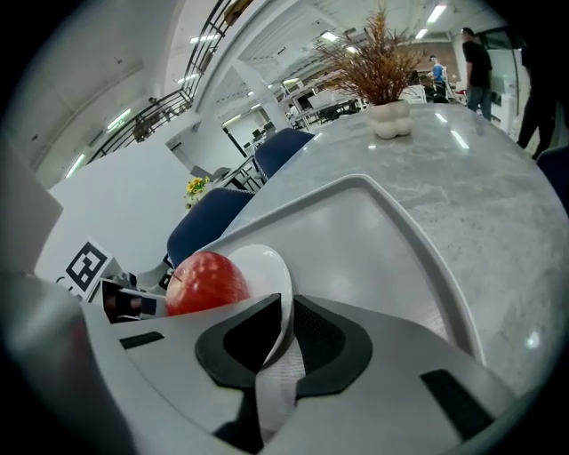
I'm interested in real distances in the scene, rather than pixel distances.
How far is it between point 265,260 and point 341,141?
0.396m

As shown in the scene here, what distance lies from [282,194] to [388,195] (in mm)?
223

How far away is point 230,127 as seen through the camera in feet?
12.581

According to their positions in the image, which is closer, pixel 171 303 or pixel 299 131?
pixel 171 303

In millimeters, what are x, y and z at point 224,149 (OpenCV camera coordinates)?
(-2095, -2798, 3963)

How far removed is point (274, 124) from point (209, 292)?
304.6cm

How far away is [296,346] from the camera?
10.4 cm

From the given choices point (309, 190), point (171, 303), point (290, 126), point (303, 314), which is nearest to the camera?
point (303, 314)

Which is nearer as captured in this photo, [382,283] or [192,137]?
[382,283]

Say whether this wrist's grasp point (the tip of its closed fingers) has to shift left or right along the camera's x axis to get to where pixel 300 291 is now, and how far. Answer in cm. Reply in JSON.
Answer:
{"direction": "right", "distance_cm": 2.2}

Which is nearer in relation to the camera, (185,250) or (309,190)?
(309,190)

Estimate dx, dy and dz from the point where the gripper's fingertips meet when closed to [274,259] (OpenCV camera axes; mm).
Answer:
(-6, -20, 47)

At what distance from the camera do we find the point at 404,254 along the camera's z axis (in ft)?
0.296

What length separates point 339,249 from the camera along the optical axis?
0.427ft

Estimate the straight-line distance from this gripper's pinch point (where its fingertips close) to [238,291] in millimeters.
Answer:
48

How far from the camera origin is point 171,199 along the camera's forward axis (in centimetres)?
193.0

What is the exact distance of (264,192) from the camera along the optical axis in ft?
1.192

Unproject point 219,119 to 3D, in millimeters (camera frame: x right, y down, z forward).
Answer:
(-2312, -3895, 3592)

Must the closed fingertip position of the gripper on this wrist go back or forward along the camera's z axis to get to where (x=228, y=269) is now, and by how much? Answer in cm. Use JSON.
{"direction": "forward", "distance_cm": 2.8}

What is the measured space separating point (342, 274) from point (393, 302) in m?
0.048

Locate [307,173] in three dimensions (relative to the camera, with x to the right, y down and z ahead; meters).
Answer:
(0.052, -0.138, 0.306)

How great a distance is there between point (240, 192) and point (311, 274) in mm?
420

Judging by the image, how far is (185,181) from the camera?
2.114 metres

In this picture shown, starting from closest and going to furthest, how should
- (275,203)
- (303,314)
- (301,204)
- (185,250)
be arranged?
(303,314) → (301,204) → (275,203) → (185,250)

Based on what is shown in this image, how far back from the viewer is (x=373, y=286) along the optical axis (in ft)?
0.301

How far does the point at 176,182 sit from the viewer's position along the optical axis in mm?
1988

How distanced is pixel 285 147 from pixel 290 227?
506 mm
